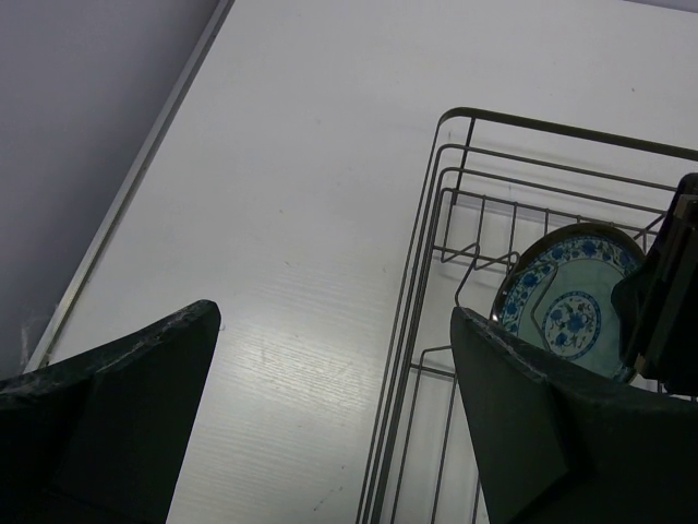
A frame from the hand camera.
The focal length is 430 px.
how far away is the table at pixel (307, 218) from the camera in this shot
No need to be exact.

Somewhere near 42 cm.

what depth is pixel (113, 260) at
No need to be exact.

Its depth is about 40 cm.

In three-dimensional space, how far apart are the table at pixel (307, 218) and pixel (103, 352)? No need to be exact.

33 cm or so.

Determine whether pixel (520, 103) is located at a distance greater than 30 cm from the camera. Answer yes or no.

yes

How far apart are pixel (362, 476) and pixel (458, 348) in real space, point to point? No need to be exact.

It's about 24 cm.

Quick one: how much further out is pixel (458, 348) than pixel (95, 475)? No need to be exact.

About 6 cm.

